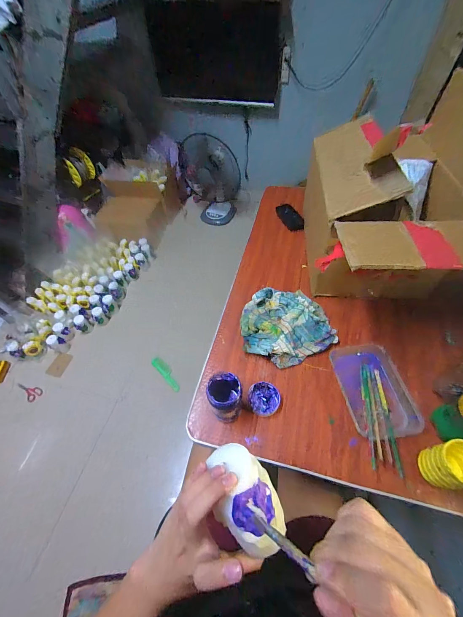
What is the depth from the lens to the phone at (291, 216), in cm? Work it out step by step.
Edges: (279, 205), (301, 230)
Real size across the view ≈ 10.3 cm
Size in the image = √((301 - 279)² + (230 - 205)²) = 33 px
Focal length ≈ 270 px
Depth = focal length · real size / size in the image = 270 · 10.3 / 33 = 84.3 cm
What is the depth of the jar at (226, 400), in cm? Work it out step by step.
Edges: (224, 372), (224, 421)
Real size across the view ≈ 8.4 cm
Size in the image = 421 - 372 = 49 px
Depth = focal length · real size / size in the image = 270 · 8.4 / 49 = 46.3 cm
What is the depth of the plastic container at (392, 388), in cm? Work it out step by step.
Edges: (359, 345), (397, 438)
Real size across the view ≈ 18.2 cm
Size in the image = √((397 - 359)² + (438 - 345)²) = 100 px
Depth = focal length · real size / size in the image = 270 · 18.2 / 100 = 49.1 cm
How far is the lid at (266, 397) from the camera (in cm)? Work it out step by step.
Edges: (264, 381), (264, 417)
Real size across the view ≈ 6.6 cm
Size in the image = 417 - 381 = 36 px
Depth = focal length · real size / size in the image = 270 · 6.6 / 36 = 49.5 cm
